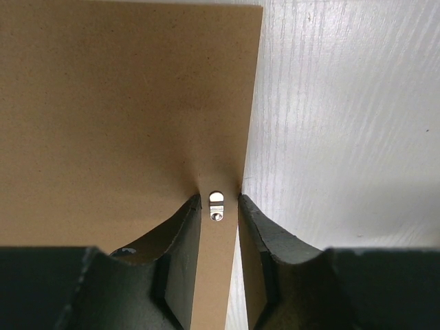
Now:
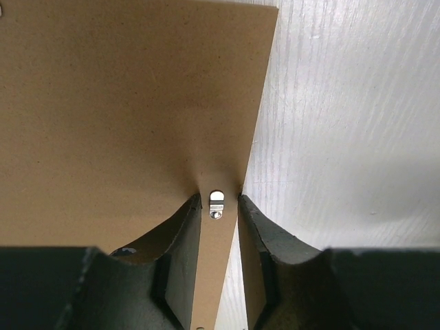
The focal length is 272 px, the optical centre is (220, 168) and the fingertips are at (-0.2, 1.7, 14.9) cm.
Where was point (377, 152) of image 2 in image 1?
[369, 166]
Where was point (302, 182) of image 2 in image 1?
[297, 194]
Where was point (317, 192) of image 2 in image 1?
[311, 204]
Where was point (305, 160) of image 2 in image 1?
[300, 169]
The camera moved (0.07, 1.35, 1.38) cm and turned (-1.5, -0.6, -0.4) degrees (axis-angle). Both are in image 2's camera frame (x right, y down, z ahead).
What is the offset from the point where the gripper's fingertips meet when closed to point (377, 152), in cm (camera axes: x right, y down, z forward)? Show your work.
Same point in image 1: (369, 166)
Lens distortion: small
Corrected for the turn = (369, 166) rotated by (1.5, 0.6, 0.4) degrees = (373, 160)
Disparity in y = 160 - 152 = 8 px, too small to triangulate
Depth by eye ≈ 13.7 cm
Right of the camera = (x - centre x) · depth / focal length = (377 - 220) · 13.7 / 272 = 7.9 cm
Down from the camera = (y - centre y) · depth / focal length = (152 - 168) · 13.7 / 272 = -0.8 cm
From the fingertips = (right, down, depth) - fingertips = (7.9, -0.8, 13.7) - (-0.2, 1.7, 14.9) = (8.1, -2.5, -1.2) cm
Between the fingers? no
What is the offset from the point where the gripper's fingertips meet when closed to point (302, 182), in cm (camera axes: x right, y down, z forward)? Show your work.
Same point in image 1: (297, 194)
Lens distortion: small
Corrected for the turn = (297, 194) rotated by (1.5, 0.6, 0.4) degrees = (300, 187)
Disparity in y = 187 - 182 = 5 px, too small to triangulate
Depth by eye ≈ 14.8 cm
Right of the camera = (x - centre x) · depth / focal length = (302 - 220) · 14.8 / 272 = 4.5 cm
Down from the camera = (y - centre y) · depth / focal length = (182 - 168) · 14.8 / 272 = 0.8 cm
From the fingertips = (right, down, depth) - fingertips = (4.5, 0.8, 14.8) - (-0.2, 1.7, 14.9) = (4.7, -0.9, -0.1) cm
Between the fingers? maybe
